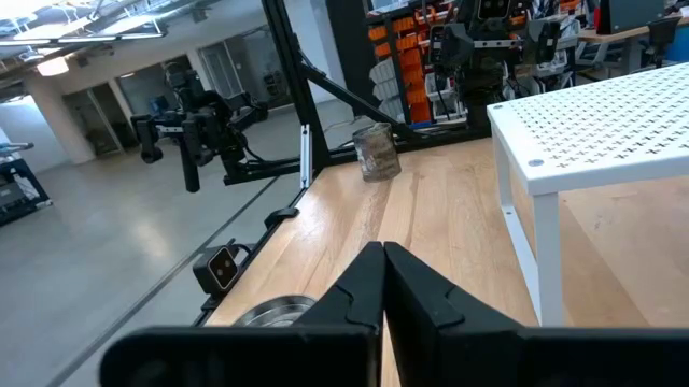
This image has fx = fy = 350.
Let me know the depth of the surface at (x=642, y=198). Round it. 16 inches
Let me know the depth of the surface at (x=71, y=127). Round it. 175 inches
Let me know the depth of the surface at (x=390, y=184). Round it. 25 inches
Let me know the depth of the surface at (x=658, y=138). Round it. 9 inches
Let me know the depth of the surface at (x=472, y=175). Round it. 23 inches
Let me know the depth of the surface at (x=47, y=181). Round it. 191 inches
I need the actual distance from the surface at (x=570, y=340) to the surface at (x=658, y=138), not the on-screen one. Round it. 10 inches
